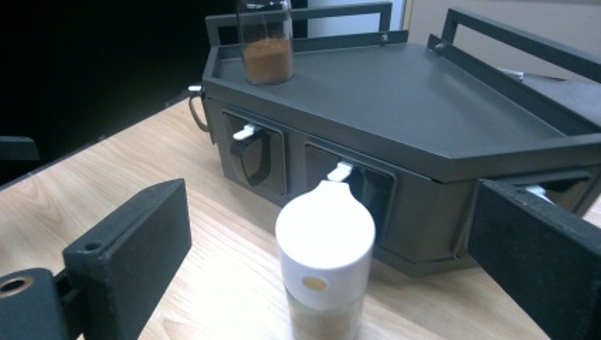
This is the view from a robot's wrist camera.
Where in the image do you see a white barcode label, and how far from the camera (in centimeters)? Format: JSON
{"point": null, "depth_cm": null}
Point to the white-capped jar, then give the depth in centimeters. Format: JSON
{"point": [325, 261], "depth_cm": 17.9}
Tell me the distance from the viewpoint to point (x=393, y=26). Report lengths in centimeters. Format: JSON
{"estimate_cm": 154.0}
If I'm looking through this camera, how far away is point (x=173, y=148) in centimeters? Format: JSON
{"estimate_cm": 53.1}
